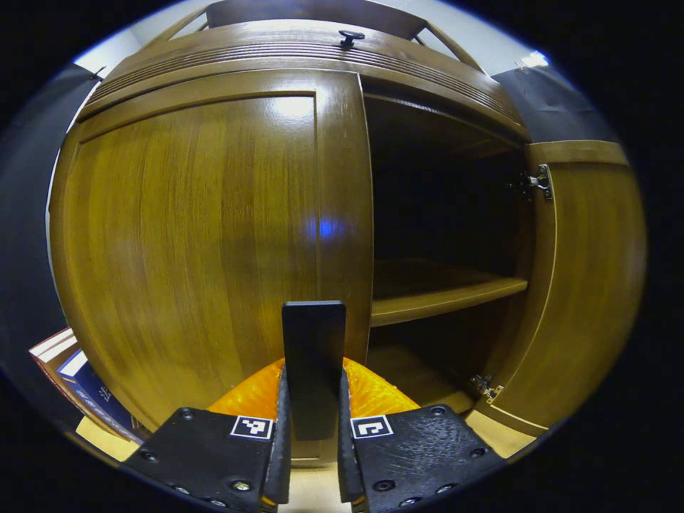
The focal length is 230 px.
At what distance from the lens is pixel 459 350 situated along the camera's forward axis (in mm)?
382

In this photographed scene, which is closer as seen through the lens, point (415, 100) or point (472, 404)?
point (415, 100)

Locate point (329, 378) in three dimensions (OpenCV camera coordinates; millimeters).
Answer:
(-5, 78, 111)

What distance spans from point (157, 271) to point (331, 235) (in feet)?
0.407

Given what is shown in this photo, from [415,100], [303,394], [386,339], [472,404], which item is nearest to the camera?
[303,394]

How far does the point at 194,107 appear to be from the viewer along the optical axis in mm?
101

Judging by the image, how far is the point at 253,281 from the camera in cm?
13.8

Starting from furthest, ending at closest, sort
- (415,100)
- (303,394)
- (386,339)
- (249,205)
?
(386,339)
(415,100)
(249,205)
(303,394)

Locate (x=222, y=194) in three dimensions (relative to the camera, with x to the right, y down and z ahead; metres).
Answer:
(-0.074, -0.044, 0.124)

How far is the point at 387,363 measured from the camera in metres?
0.490

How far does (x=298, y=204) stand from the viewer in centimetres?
13.7

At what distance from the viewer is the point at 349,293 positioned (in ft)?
0.496

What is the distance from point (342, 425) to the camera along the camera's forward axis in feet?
0.205

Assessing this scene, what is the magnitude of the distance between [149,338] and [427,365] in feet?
1.778

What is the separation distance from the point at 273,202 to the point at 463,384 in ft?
1.597

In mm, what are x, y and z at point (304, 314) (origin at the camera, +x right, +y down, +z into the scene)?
(-18, 33, 110)

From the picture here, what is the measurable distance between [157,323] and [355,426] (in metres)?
0.158

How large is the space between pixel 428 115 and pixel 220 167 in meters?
0.210

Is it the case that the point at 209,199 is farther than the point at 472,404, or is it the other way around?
the point at 472,404

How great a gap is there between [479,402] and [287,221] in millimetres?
468

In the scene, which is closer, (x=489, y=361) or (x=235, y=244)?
(x=235, y=244)

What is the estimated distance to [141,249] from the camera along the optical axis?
0.112 meters

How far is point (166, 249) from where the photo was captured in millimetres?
118
